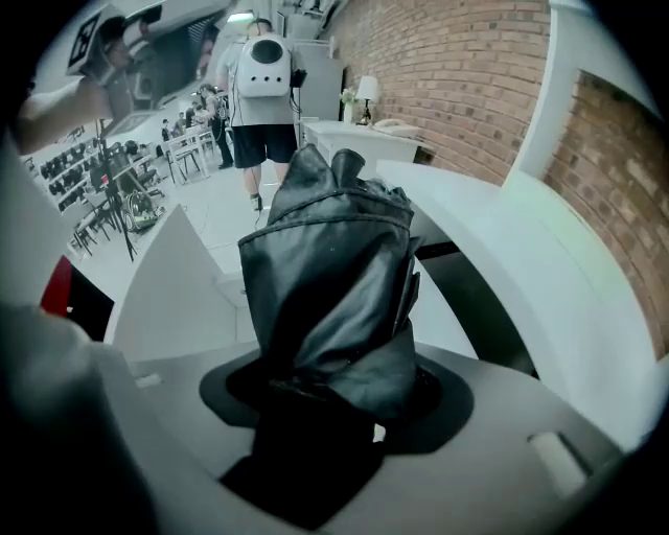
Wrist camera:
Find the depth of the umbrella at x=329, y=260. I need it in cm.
6.6 cm

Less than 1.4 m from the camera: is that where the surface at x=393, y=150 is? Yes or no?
Yes

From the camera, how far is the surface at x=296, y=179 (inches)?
3.2 in

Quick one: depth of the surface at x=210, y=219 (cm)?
132.0 cm

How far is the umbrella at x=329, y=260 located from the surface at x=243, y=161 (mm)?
1438 mm

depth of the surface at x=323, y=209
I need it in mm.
69 mm

